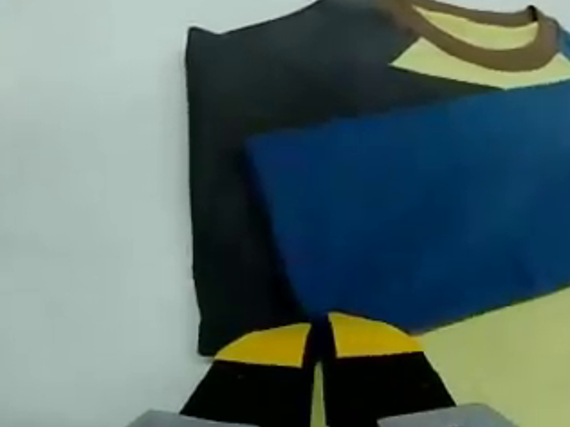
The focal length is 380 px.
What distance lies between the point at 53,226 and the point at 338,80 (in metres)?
0.146

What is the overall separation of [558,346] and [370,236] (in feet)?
0.333

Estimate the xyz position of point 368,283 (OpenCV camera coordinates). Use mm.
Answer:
(28, 24, 126)

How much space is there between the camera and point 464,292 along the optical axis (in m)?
0.132

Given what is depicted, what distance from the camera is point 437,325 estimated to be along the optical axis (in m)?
0.129

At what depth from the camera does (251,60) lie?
0.172m

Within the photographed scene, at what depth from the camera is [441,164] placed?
5.72 inches

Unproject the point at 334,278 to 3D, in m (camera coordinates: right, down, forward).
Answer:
(0.016, 0.022, 0.126)

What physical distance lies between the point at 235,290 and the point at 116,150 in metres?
0.084

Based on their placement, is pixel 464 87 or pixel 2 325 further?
pixel 464 87

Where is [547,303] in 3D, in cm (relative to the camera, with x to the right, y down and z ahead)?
(11.2, 4.4, 13.5)

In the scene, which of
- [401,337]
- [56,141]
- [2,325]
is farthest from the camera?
[56,141]

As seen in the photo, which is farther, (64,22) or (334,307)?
(64,22)

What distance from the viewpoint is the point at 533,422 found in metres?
0.115

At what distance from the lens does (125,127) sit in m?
0.162

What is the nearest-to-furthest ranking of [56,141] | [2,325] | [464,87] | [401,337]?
[401,337] < [2,325] < [56,141] < [464,87]

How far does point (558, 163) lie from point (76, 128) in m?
0.237

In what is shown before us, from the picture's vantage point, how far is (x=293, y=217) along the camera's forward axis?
0.134 metres

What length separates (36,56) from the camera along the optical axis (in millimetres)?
178

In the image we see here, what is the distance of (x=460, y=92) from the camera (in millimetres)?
176

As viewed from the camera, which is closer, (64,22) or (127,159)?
(127,159)

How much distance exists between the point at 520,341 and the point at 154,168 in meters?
0.169

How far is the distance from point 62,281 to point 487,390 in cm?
16.9
